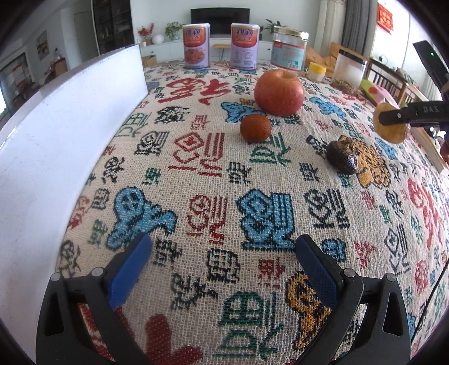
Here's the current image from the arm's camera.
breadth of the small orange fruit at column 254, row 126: 3.2cm
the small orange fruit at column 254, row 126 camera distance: 15.9cm
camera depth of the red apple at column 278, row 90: 17.9cm
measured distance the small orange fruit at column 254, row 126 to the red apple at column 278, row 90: 7.1cm
